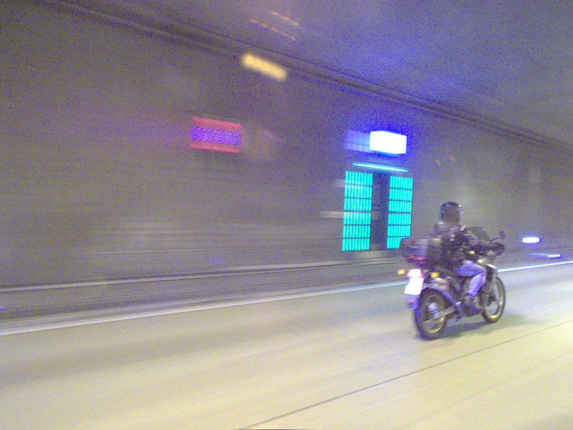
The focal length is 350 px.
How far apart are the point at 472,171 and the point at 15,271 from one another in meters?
14.0

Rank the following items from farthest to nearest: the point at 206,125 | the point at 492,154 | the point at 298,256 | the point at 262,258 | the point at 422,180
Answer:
the point at 492,154
the point at 422,180
the point at 298,256
the point at 262,258
the point at 206,125

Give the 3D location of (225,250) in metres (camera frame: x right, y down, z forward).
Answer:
(-1.38, 0.77, 7.82)

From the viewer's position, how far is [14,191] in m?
5.70

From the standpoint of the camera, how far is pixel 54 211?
5992mm

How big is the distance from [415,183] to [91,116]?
934cm

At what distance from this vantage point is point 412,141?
1127cm

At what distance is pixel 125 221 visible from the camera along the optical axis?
6627 millimetres

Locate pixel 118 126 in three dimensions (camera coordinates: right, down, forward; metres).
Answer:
(-3.13, -1.58, 6.49)

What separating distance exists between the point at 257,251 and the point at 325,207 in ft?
7.53

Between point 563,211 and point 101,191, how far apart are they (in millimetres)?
21255

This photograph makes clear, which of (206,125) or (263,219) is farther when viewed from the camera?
(263,219)

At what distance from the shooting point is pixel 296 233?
29.3ft

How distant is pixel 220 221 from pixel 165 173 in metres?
1.50

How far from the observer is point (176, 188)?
23.5 feet

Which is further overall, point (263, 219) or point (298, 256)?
point (298, 256)

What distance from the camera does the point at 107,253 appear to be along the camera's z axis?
653 cm

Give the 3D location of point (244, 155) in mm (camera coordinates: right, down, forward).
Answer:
(-950, -1277, 7906)

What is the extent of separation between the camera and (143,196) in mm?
6811

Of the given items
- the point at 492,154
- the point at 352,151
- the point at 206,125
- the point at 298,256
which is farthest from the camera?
the point at 492,154

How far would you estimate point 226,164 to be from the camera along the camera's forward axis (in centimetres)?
763

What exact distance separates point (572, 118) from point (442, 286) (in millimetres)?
13877
